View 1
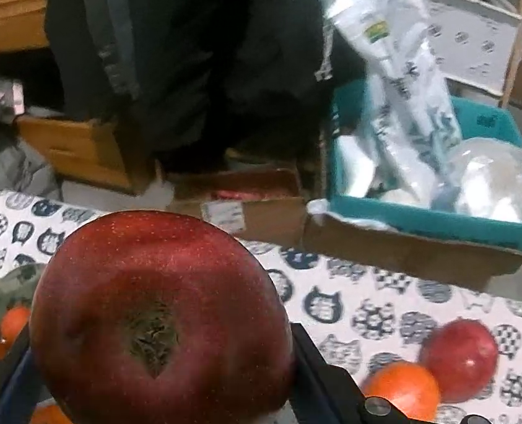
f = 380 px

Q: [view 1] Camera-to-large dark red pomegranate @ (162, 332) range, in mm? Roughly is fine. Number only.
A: 75
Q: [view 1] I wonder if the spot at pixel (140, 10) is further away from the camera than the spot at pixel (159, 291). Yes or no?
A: Yes.
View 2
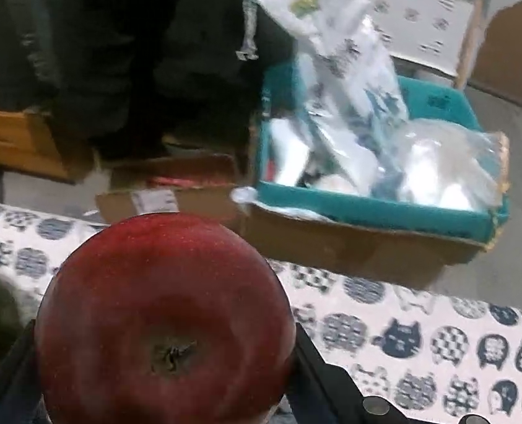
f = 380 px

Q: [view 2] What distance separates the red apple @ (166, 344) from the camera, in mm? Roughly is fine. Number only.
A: 71
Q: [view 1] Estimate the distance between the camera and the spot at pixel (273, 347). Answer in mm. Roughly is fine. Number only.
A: 87
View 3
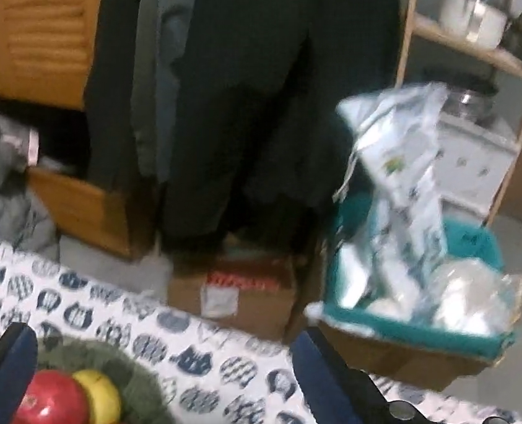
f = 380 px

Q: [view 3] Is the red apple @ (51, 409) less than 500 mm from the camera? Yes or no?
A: Yes.
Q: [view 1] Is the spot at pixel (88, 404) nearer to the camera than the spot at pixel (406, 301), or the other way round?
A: spot at pixel (88, 404)
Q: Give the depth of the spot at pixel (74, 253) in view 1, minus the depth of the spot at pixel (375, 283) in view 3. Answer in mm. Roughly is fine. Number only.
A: -523
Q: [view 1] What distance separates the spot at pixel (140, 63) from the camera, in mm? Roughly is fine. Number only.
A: 495
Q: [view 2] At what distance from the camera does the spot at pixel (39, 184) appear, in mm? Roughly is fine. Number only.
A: 851
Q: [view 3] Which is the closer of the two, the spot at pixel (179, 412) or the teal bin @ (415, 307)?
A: spot at pixel (179, 412)
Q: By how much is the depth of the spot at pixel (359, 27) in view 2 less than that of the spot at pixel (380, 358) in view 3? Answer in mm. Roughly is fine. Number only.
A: 85
